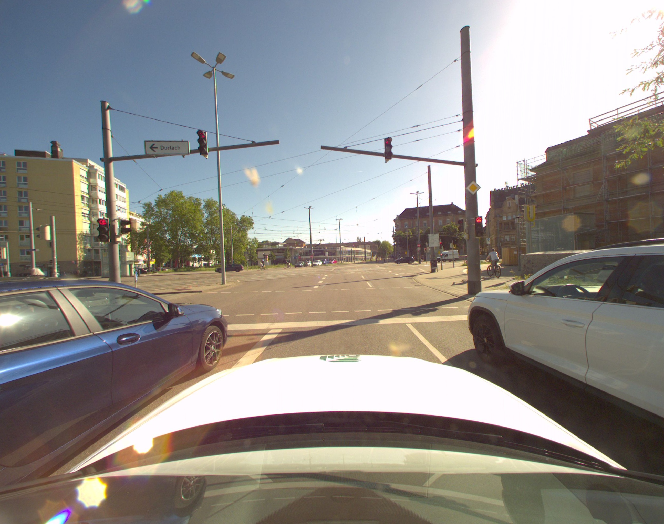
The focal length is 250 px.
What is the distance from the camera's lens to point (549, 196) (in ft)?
90.9

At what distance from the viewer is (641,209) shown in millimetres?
21489

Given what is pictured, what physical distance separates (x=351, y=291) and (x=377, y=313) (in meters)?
5.48

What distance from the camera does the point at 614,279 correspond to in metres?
2.05

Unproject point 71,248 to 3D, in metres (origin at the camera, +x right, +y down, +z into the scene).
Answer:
(-51.73, -2.33, 48.38)

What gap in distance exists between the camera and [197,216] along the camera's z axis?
60.3 m

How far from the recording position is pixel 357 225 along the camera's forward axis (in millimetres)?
30977

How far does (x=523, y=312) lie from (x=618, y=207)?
31832 millimetres

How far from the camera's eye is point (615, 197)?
22038 millimetres

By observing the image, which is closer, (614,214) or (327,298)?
(327,298)

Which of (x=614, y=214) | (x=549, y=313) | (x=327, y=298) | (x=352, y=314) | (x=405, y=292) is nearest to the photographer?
(x=549, y=313)

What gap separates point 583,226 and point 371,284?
17865 millimetres

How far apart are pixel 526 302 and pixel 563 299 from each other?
0.44 meters

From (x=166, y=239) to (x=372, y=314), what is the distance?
76747 millimetres

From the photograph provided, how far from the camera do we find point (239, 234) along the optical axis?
247 feet

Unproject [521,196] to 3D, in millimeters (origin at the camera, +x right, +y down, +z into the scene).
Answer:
(21340, -7348, 28643)

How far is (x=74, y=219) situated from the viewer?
1913 inches

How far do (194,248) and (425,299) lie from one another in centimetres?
7587

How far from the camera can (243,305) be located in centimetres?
895

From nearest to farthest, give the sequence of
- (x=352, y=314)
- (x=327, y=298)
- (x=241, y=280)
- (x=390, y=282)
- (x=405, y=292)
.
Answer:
1. (x=352, y=314)
2. (x=327, y=298)
3. (x=405, y=292)
4. (x=390, y=282)
5. (x=241, y=280)

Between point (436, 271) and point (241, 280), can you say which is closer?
point (241, 280)

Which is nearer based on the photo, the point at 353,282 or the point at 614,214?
the point at 353,282

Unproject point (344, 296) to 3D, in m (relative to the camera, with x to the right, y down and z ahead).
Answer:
(0.32, 1.53, 10.71)
